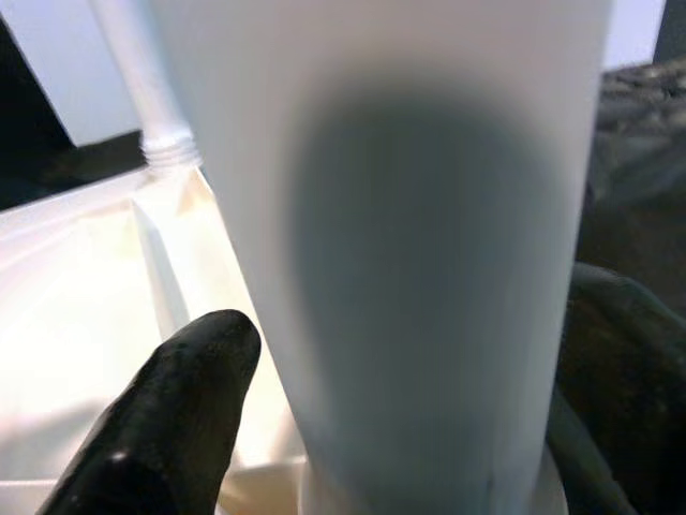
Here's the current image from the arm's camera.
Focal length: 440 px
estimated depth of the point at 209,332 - 3 inches
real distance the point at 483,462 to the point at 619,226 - 9 inches
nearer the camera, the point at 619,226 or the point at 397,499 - the point at 397,499
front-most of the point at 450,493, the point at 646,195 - the point at 450,493
